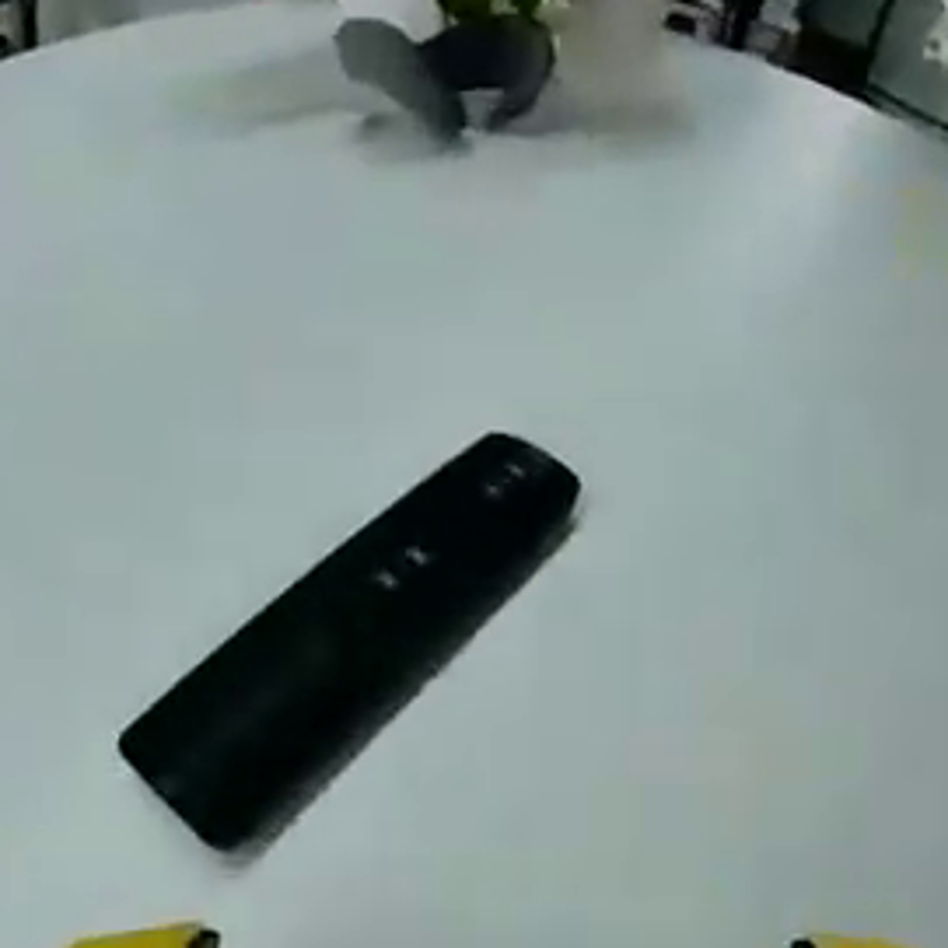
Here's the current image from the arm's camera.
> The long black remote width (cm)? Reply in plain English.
It measures about 3.9 cm.
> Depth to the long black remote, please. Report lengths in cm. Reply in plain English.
Roughly 17.2 cm from the viewpoint.
